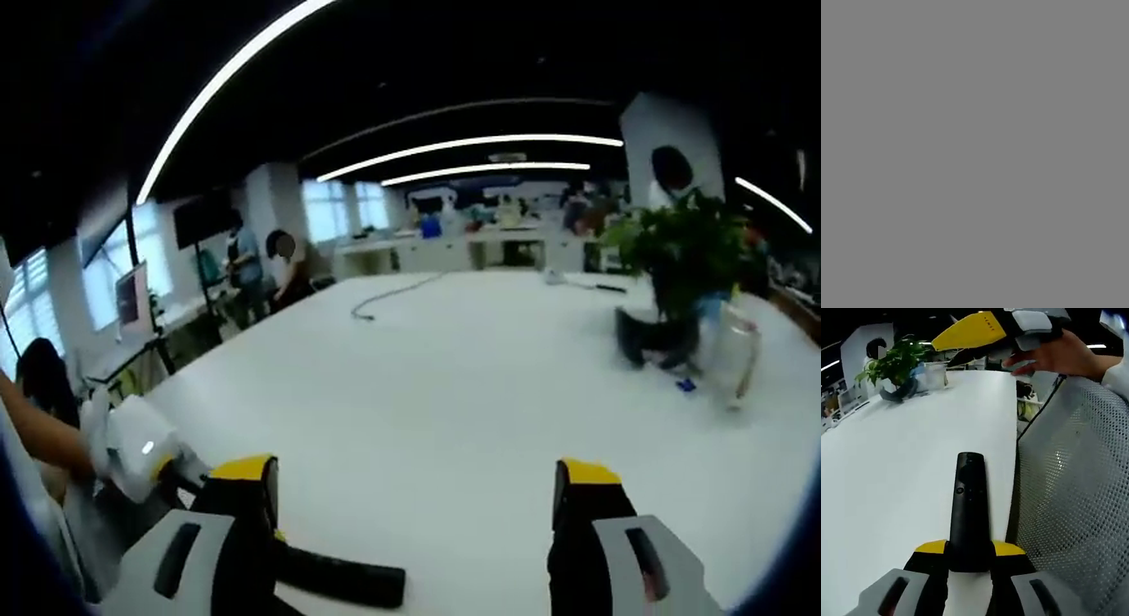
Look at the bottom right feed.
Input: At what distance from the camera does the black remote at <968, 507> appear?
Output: 0.125 m.
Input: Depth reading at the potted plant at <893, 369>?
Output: 0.418 m.
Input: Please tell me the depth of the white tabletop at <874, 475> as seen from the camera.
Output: 0.190 m.
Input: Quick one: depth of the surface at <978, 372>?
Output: 1.012 m.
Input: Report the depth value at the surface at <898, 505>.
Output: 0.151 m.
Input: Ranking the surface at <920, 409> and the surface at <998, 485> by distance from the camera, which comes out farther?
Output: The surface at <920, 409>.
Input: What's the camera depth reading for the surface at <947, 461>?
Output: 0.209 m.
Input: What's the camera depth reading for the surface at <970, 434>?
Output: 0.263 m.
